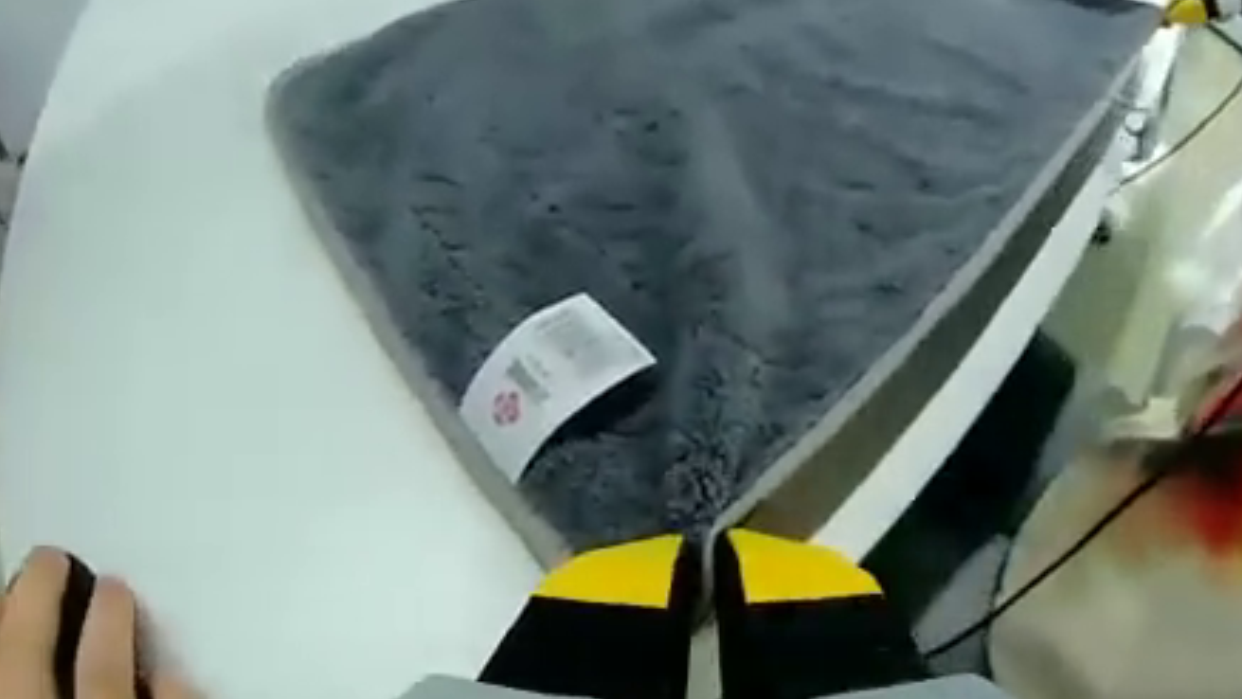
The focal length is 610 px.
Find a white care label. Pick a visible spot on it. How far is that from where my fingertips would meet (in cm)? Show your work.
Where the fingertips would meet: at (687, 506), depth ≈ 12.4 cm
White care label: at (569, 350), depth ≈ 14.9 cm
Ahead = object depth - fingertip depth = 14.9 - 12.4 = 2.5 cm
Right of the fingertips ≈ -3.0 cm
Down from the fingertips ≈ -3.1 cm
Straight-line distance = √(ahead² + right² + down²) = √(2.5² + (-3.0)² + (-3.1)²) = 5.0 cm
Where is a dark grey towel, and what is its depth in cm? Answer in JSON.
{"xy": [774, 137], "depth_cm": 22.5}
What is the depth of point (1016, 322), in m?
0.210
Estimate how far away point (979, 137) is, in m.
0.238
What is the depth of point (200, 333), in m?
0.164
